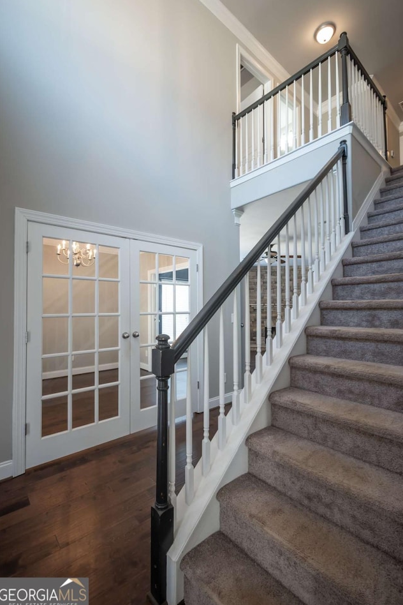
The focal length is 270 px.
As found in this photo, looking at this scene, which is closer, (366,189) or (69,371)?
(69,371)

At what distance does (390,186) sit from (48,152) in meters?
3.57

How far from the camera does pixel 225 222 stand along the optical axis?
11.5 ft

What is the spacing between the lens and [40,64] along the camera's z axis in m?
2.11

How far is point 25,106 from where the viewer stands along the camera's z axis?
2.04 metres

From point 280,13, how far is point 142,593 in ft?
19.4

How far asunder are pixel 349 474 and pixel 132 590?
1040 millimetres

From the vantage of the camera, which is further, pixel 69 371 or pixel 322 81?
pixel 322 81

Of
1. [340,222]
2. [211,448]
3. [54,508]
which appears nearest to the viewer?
[211,448]

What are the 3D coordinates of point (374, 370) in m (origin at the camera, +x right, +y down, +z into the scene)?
(0.87, 0.34, 1.36)

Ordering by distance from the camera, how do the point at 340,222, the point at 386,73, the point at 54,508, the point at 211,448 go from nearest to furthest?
1. the point at 211,448
2. the point at 54,508
3. the point at 340,222
4. the point at 386,73

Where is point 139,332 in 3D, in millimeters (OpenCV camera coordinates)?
(-616, 299, 2675)

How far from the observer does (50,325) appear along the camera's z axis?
110 inches

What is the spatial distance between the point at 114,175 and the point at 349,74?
8.76 ft

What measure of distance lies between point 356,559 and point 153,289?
2449 mm

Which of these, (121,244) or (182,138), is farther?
(182,138)

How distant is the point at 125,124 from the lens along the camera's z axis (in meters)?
2.60

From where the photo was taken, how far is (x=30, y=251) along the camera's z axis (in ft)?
6.72

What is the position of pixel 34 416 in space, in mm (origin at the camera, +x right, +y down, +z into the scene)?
(-1267, 864, 2052)

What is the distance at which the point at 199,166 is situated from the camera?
3242mm

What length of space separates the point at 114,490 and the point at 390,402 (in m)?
1.75

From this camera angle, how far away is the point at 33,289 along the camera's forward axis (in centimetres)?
207

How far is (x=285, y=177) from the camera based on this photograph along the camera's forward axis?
3186mm
